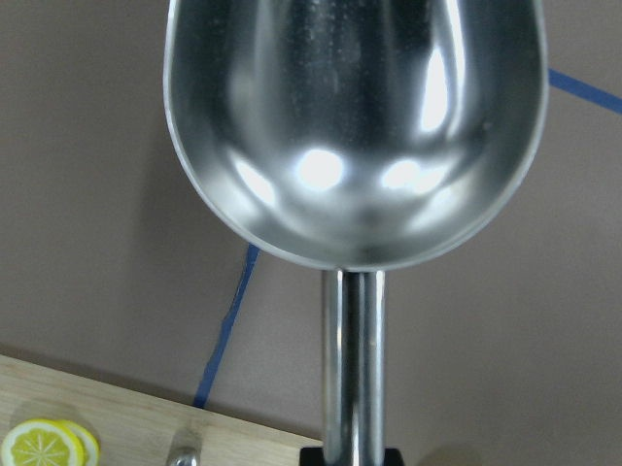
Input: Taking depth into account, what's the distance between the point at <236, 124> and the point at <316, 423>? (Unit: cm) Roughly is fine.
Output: 32 centimetres
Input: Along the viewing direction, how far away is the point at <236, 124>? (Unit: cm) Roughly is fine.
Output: 14 centimetres
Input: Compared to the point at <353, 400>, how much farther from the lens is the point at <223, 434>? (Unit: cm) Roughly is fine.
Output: 26 centimetres
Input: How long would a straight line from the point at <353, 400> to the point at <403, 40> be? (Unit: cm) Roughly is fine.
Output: 11 centimetres
